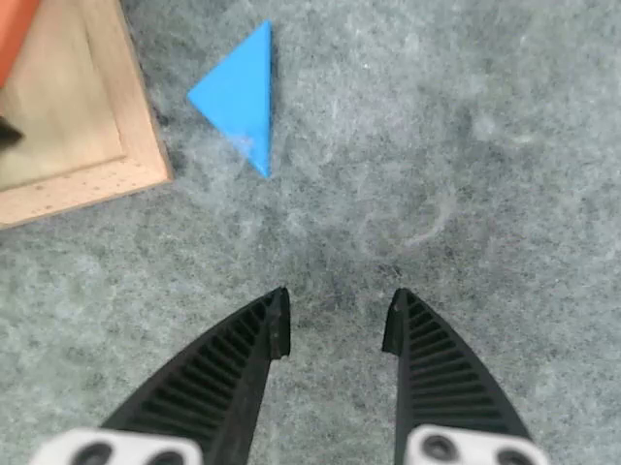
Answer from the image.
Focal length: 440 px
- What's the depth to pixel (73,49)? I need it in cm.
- The picture puts pixel (73,49) at a depth of 13.3 cm.
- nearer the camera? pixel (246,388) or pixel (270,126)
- In this photo, of pixel (246,388) and pixel (270,126), the one closer to the camera is pixel (246,388).
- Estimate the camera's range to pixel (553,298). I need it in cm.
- The picture puts pixel (553,298) at a depth of 15.5 cm.
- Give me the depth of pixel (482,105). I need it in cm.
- From where the picture was taken, pixel (482,105) is about 14.9 cm away.
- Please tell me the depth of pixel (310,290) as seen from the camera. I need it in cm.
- Pixel (310,290) has a depth from the camera of 14.6 cm.
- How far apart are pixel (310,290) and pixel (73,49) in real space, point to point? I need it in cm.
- Pixel (310,290) and pixel (73,49) are 10.3 cm apart.
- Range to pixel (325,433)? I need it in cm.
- The camera is separated from pixel (325,433) by 14.9 cm.
